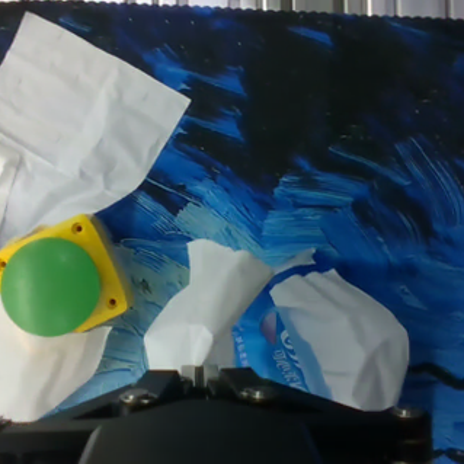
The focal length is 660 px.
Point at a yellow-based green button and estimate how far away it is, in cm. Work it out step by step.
Location: (50, 287)
Endpoints: (15, 322), (85, 252)
Apparent span = √((85 − 15)² + (322 − 252)²) = 99 px
True span ≈ 5.8 cm
Depth = focal length × true span ÷ apparent span = 660 × 5.8 ÷ 99 = 38.7 cm
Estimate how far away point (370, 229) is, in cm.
47.9
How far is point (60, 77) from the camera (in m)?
0.49
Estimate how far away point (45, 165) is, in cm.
48.1
